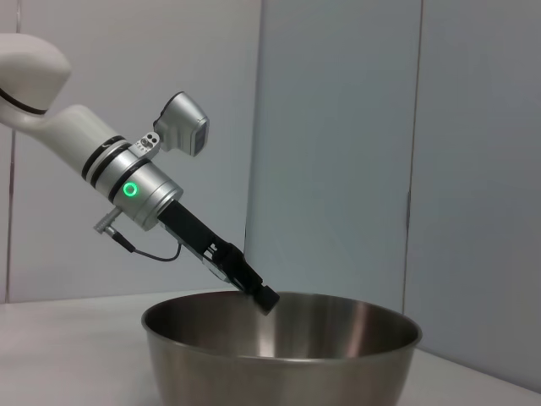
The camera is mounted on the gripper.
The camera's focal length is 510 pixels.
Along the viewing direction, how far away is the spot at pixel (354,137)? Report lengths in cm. ~78.1 cm
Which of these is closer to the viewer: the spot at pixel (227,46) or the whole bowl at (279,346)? The whole bowl at (279,346)
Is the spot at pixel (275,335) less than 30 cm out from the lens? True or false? False
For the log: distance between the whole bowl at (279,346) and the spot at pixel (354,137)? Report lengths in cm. ~37.5 cm
